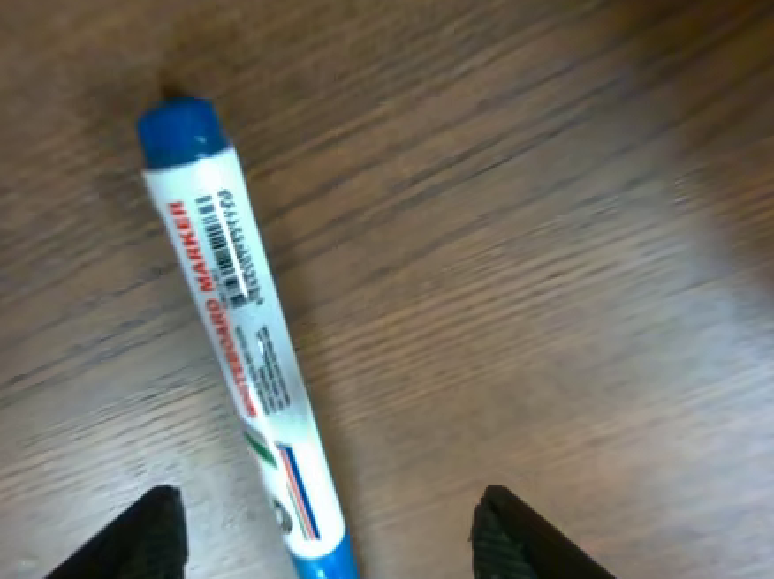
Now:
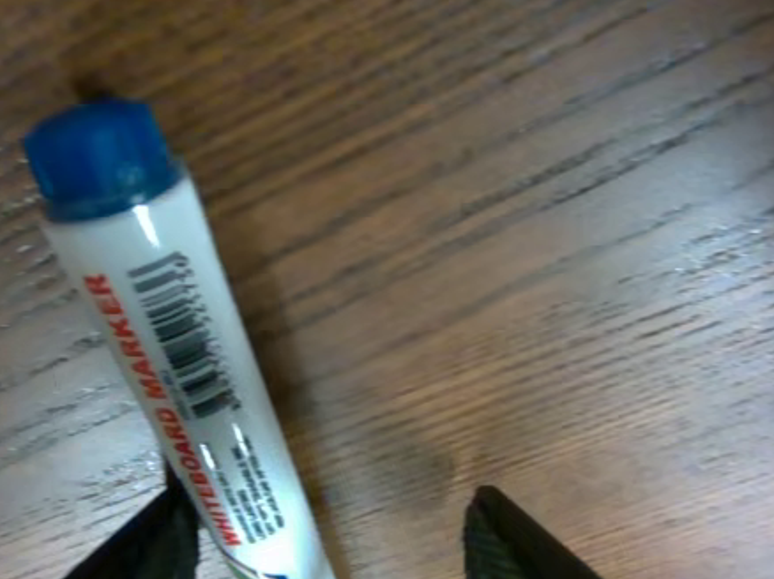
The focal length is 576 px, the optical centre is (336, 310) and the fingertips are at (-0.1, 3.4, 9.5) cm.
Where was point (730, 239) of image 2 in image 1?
[606, 202]
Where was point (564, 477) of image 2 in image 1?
[505, 395]
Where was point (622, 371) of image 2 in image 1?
[541, 304]
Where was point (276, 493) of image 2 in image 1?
[285, 376]
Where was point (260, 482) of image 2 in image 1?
[274, 365]
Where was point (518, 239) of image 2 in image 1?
[452, 200]
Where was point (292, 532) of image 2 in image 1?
[295, 411]
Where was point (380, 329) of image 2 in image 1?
[360, 265]
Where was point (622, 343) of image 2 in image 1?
[537, 281]
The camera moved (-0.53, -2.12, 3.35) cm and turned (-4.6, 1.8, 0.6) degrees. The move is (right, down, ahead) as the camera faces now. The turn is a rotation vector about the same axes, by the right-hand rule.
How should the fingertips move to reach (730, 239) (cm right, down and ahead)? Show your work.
Match in image 1: (606, 202)
Lens distortion: small
Corrected for the turn = (606, 202) rotated by (4.6, -1.8, -0.6) degrees = (588, 152)
Parallax in x = 588 - 730 = -142 px
Pixels from centre = 588 - 336 = 252 px
Depth = (focal length * move right - pixels from centre * move ahead) / parallax = (576 * (-0.53) - 252 * 3.35) / (-142) = (-305.28 - 844.2) / (-142) = -1149.48 / (-142) = 8.1 cm
Right of the camera = (x - centre x) * depth / focal length = (730 - 336) * 8.1 / 576 = 5.5 cm
Down from the camera = (y - centre y) * depth / focal length = (239 - 310) * 8.1 / 576 = -1.0 cm
Offset = (right, down, depth) - fingertips = (5.5, -1.0, 8.1) - (-0.1, 3.4, 9.5) = (5.6, -4.4, -1.4) cm
Would the fingertips close on that exact spot? no
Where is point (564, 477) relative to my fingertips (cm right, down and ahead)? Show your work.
Match in image 1: (505, 395)
Lens distortion: small
Corrected for the turn = (505, 395) rotated by (4.6, -1.8, -0.6) degrees = (485, 346)
Parallax in y = 346 - 477 = -131 px
Pixels from centre = 346 - 310 = 36 px
Depth = (focal length * move down - pixels from centre * move ahead) / parallax = (576 * (-2.12) - 36 * 3.35) / (-131) = (-1221.12 - 120.6) / (-131) = -1341.72 / (-131) = 10.2 cm
Right of the camera = (x - centre x) * depth / focal length = (564 - 336) * 10.2 / 576 = 4.0 cm
Down from the camera = (y - centre y) * depth / focal length = (477 - 310) * 10.2 / 576 = 3.0 cm
Offset = (right, down, depth) - fingertips = (4.0, 3.0, 10.2) - (-0.1, 3.4, 9.5) = (4.1, -0.4, 0.7) cm
Would the fingertips close on that exact spot? maybe
